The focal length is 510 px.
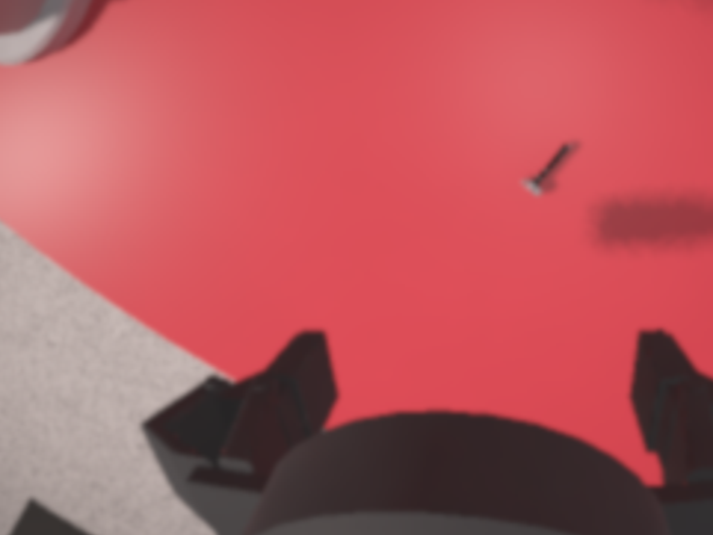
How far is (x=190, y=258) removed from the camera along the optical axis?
27.8 cm

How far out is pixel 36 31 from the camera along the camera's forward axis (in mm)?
217

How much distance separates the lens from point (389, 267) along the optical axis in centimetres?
27.0

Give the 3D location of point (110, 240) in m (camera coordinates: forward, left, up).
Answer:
(0.279, 0.147, 0.016)

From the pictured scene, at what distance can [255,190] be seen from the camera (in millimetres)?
261

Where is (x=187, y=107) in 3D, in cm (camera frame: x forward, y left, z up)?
(24.7, 9.1, 8.0)

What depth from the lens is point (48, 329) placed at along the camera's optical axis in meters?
1.288

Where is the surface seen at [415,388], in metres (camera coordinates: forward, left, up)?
(0.299, -0.034, -0.073)

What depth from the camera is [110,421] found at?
1.391m

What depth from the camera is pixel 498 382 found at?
0.293 metres

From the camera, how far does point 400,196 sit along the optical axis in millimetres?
255

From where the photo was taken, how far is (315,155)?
0.251 m
